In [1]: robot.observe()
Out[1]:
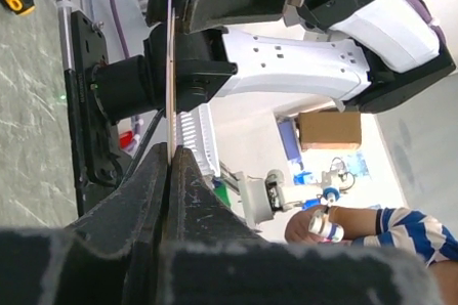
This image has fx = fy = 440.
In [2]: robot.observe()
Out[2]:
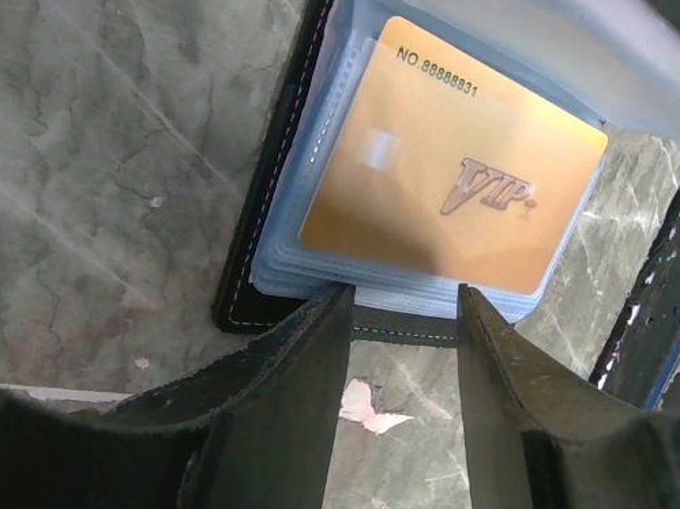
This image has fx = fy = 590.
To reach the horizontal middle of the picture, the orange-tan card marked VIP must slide left.
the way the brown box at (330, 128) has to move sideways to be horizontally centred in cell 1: left.
